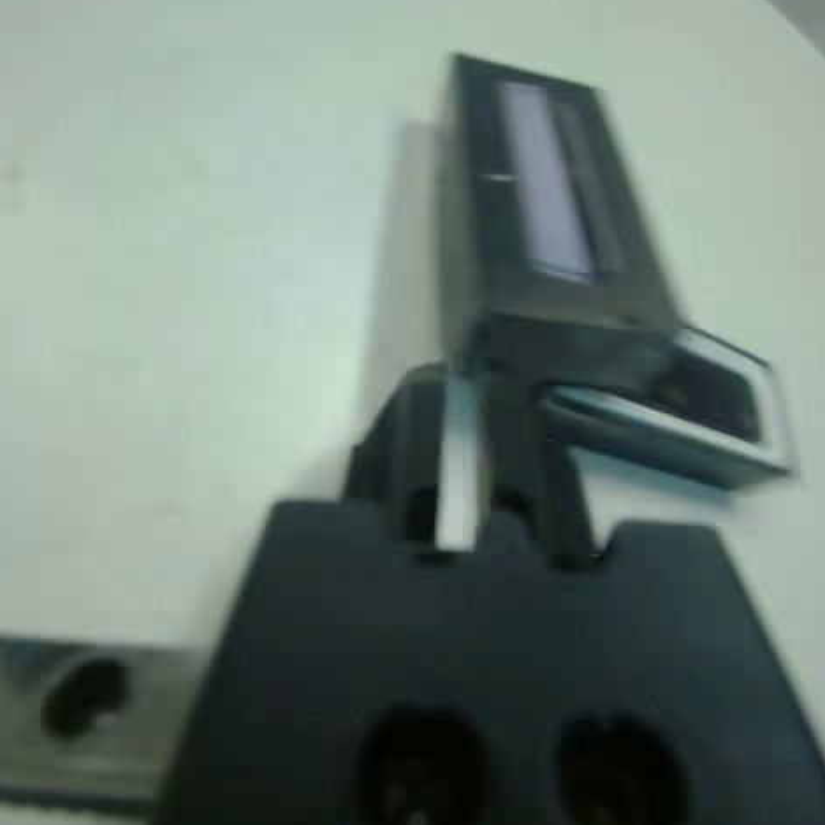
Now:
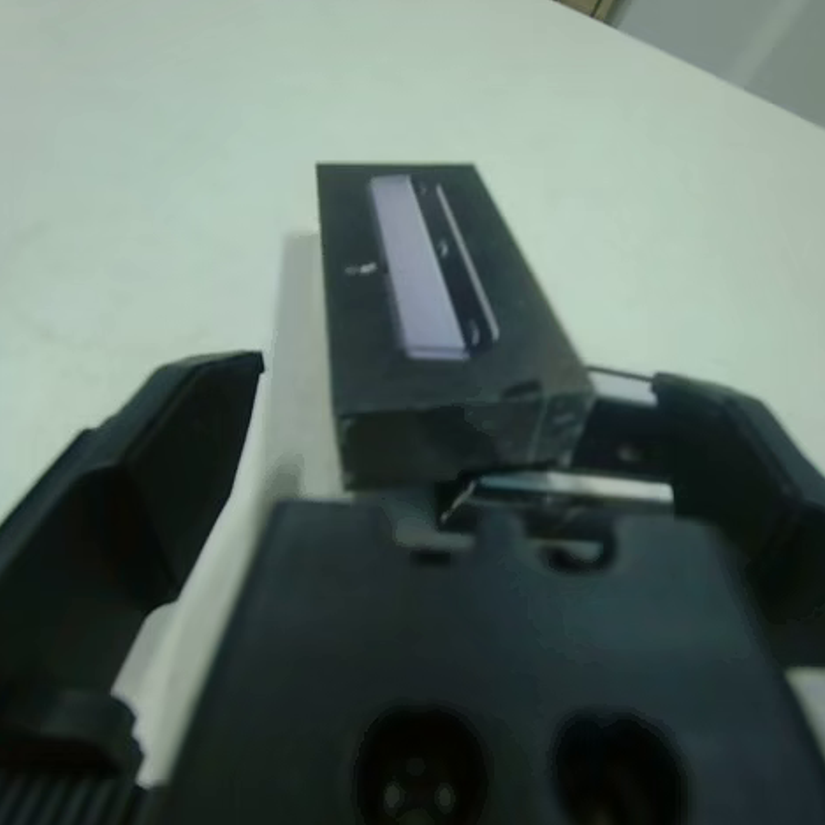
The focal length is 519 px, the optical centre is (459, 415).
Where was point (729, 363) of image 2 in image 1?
[759, 334]
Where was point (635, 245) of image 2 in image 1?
[702, 201]
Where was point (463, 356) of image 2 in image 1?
[585, 281]
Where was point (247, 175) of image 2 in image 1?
[365, 43]
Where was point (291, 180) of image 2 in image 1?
[404, 58]
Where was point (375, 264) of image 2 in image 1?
[511, 174]
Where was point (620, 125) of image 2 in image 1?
[709, 69]
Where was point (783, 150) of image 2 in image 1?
out of view
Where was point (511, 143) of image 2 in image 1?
[607, 64]
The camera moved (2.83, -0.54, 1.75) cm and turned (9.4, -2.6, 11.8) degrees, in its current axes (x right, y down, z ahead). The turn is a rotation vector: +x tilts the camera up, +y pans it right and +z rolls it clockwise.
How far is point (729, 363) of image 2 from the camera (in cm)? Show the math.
In image 1: (759, 334)
Lens distortion: small
With the camera's turn undone = (759, 334) rotated by (-9.4, 2.6, -11.8) degrees = (770, 356)
Parallax in x = 770 - 729 = 41 px
Pixels from centre = 770 - 459 = 311 px
Depth = (focal length · move right - pixels from centre · move ahead) / parallax = (519 · 2.83 - 311 · 1.75) / 41 = (1468.77 - 544.25) / 41 = 924.52 / 41 = 22.5 cm
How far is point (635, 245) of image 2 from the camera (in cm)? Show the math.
In image 1: (702, 201)
Lens distortion: small
With the camera's turn undone = (702, 201) rotated by (-9.4, 2.6, -11.8) degrees = (677, 247)
Parallax in x = 677 - 635 = 42 px
Pixels from centre = 677 - 459 = 218 px
Depth = (focal length · move right - pixels from centre · move ahead) / parallax = (519 · 2.83 - 218 · 1.75) / 42 = (1468.77 - 381.5) / 42 = 1087.27 / 42 = 25.9 cm
